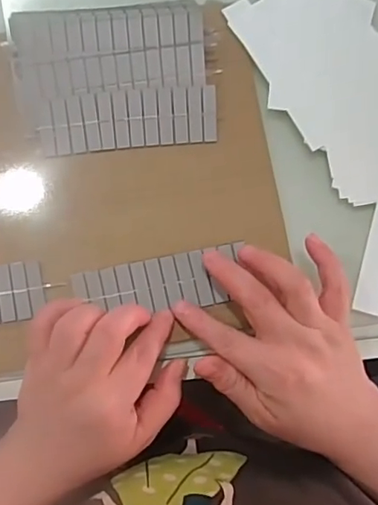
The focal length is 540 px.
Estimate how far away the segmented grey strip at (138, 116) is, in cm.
38.2
